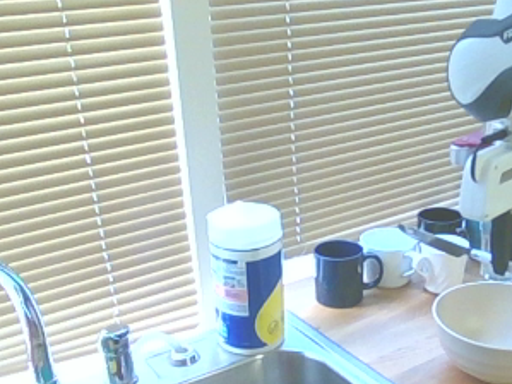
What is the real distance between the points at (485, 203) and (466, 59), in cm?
18.0
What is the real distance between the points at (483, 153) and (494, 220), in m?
0.113
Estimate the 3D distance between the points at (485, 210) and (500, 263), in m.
0.125
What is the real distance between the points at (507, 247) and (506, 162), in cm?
12.5
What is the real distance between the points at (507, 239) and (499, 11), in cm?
26.9
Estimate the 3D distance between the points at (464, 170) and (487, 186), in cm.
3.0
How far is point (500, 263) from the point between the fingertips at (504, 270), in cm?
2.0
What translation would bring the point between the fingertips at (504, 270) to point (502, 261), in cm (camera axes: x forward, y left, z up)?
-1.9, 0.9, 1.1
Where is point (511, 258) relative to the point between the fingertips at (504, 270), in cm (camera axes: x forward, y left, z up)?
-1.9, -0.2, 1.6
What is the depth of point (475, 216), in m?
0.771
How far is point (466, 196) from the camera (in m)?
0.770
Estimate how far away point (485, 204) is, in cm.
76.5
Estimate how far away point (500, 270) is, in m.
0.870
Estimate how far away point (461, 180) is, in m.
0.771
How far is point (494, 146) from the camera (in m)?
0.773
